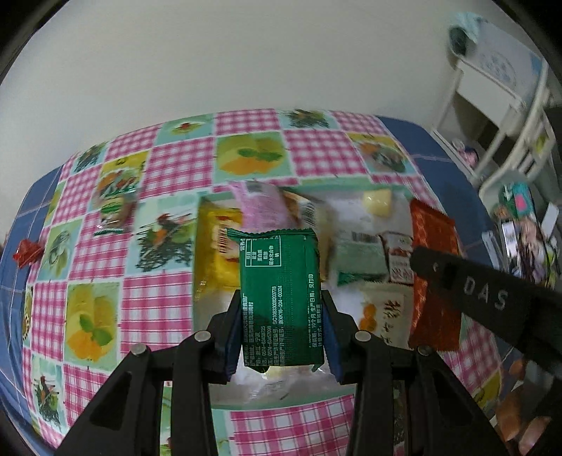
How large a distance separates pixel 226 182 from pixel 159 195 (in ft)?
0.35

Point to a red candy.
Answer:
(26, 253)

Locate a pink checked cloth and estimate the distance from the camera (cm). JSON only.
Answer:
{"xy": [169, 165], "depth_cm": 31.1}

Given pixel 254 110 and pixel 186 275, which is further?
pixel 254 110

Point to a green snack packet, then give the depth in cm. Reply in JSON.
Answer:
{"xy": [281, 291], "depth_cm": 10.2}

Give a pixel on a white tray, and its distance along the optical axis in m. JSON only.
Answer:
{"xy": [351, 298], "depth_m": 0.206}

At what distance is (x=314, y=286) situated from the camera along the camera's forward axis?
0.10 metres

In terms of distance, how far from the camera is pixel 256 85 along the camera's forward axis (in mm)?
354

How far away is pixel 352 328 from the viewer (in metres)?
0.08

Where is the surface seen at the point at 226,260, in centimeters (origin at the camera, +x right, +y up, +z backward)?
(-5.0, -1.8, -19.6)

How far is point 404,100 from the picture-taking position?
0.41 m

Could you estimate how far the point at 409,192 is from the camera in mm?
275

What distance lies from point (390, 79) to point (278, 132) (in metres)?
0.34

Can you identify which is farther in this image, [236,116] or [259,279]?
[236,116]

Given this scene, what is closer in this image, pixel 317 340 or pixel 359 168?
pixel 317 340

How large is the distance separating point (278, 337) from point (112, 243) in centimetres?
28.5

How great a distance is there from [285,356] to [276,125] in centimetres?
39.1

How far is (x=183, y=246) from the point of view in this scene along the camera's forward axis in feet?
0.81

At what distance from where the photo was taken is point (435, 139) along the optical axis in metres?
0.47

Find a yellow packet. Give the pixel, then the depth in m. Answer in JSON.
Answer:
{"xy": [218, 253], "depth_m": 0.196}

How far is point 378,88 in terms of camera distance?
386mm

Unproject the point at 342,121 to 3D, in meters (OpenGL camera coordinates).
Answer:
(0.134, 0.257, -0.399)
